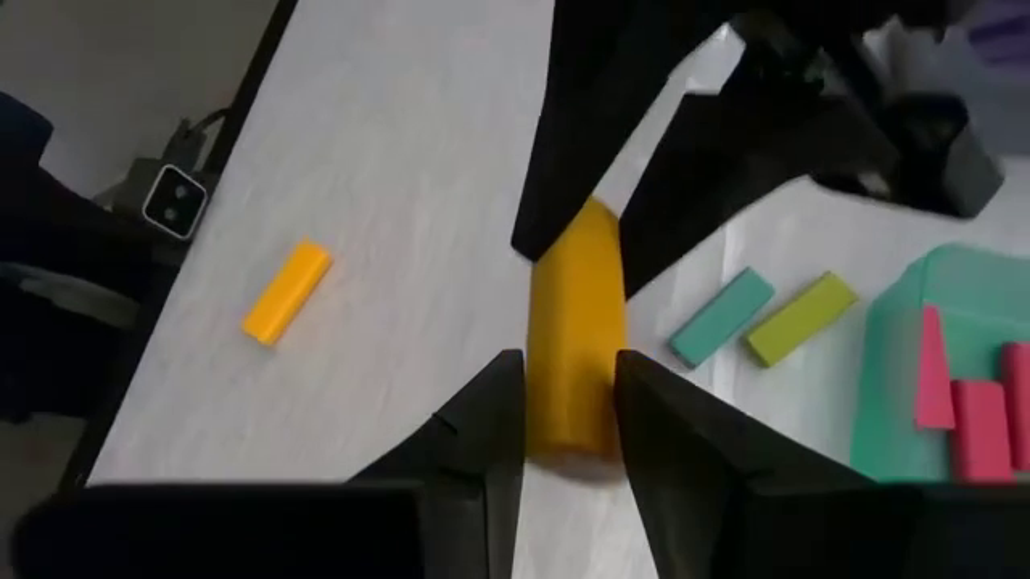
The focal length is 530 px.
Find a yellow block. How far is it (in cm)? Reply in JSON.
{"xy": [576, 299], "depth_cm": 11.8}
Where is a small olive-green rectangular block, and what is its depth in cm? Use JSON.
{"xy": [828, 298], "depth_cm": 33.2}
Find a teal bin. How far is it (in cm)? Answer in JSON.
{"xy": [971, 280], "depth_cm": 31.4}
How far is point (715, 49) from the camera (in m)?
0.413
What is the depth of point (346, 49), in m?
0.439
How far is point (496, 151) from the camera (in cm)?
39.9
